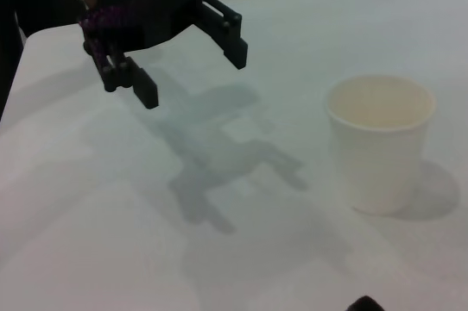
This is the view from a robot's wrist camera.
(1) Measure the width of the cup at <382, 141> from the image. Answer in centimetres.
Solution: 6.2 centimetres
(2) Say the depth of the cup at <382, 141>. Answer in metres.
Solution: 0.336 metres
